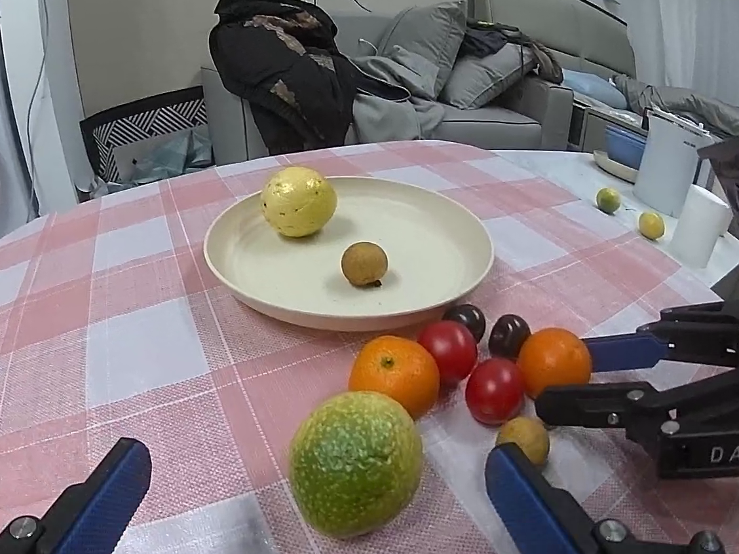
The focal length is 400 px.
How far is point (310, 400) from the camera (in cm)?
19.6
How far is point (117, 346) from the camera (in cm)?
23.0
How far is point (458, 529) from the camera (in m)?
0.140
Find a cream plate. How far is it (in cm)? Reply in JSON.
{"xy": [437, 245], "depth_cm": 29.4}
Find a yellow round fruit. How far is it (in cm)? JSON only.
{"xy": [299, 200], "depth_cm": 28.0}
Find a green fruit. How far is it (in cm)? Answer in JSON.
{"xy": [358, 448], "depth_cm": 12.4}
